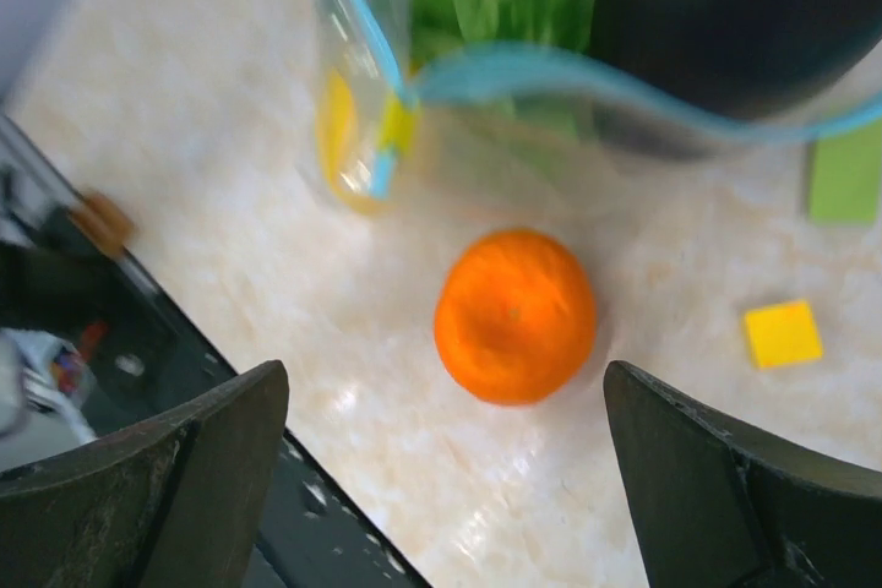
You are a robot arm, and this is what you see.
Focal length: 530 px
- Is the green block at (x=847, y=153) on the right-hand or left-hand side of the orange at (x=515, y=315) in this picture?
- Right
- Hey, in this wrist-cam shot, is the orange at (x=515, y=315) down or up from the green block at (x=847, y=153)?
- Down
